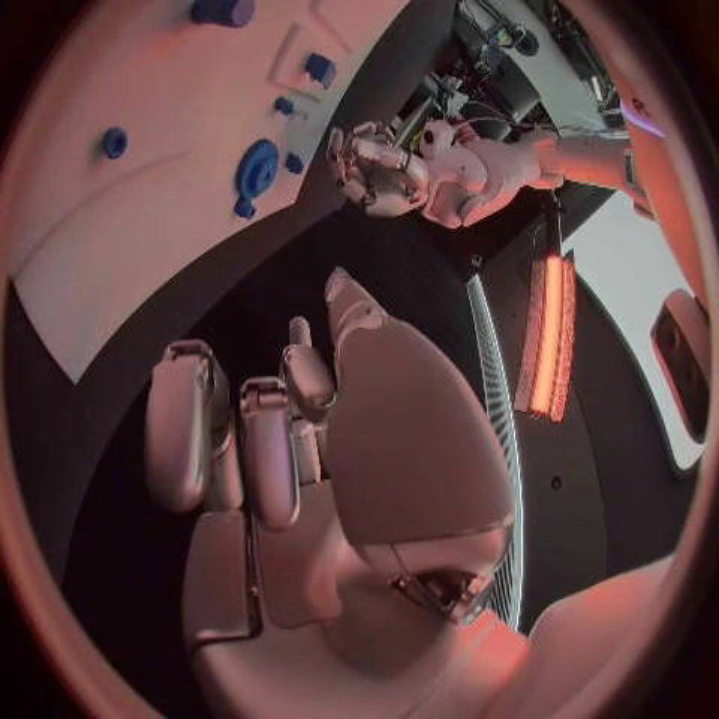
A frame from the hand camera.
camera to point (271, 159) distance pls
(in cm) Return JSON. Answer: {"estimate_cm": 17.6}
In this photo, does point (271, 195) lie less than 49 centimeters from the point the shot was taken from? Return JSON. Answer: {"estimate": true}
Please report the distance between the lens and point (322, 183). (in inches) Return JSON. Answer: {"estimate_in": 16.2}
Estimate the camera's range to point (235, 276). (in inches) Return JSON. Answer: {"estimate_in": 12.8}
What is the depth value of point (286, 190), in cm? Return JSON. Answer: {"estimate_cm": 28.9}
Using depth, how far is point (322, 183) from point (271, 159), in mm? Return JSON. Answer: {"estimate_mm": 283}
